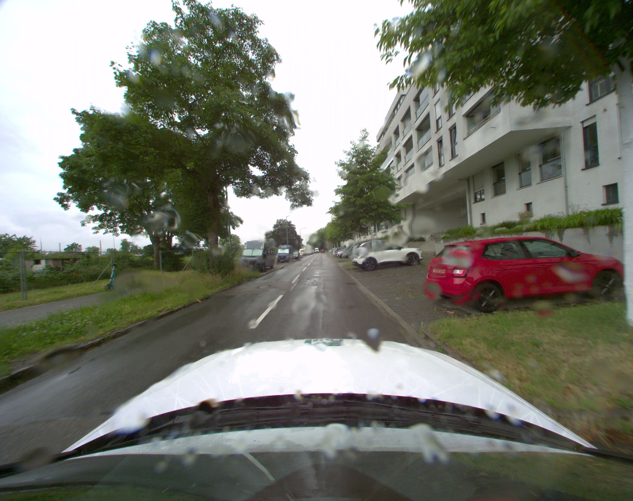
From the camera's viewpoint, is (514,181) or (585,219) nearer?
(585,219)

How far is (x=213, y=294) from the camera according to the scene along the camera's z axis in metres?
9.56

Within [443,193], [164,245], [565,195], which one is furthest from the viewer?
[164,245]

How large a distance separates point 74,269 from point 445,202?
37.2 m

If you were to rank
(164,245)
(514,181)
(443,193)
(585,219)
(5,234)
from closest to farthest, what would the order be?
1. (585,219)
2. (514,181)
3. (443,193)
4. (164,245)
5. (5,234)

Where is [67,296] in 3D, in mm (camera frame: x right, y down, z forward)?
(-9953, 1817, 9298)

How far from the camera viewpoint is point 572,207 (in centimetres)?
1217

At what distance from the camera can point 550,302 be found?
5.02 metres

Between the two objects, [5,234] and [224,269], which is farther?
[5,234]

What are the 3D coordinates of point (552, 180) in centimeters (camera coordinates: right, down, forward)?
(1284, -377, 1315)

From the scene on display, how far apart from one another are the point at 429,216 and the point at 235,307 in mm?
30462

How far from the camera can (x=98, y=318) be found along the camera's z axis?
224 inches

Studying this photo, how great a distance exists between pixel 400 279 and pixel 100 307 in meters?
10.1

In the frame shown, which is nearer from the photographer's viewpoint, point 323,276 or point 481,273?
point 481,273

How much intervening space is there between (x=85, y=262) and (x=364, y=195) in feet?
90.1

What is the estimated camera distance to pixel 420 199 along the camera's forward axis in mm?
28861

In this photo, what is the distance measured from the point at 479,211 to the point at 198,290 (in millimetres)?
20856

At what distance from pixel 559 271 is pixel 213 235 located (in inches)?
510

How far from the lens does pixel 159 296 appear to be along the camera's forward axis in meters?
8.53

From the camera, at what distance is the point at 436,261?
5.68m

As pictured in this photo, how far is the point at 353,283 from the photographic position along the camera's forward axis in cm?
1068

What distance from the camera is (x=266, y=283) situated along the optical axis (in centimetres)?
1207

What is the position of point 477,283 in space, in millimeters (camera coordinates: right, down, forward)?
(3253, 702, 4938)
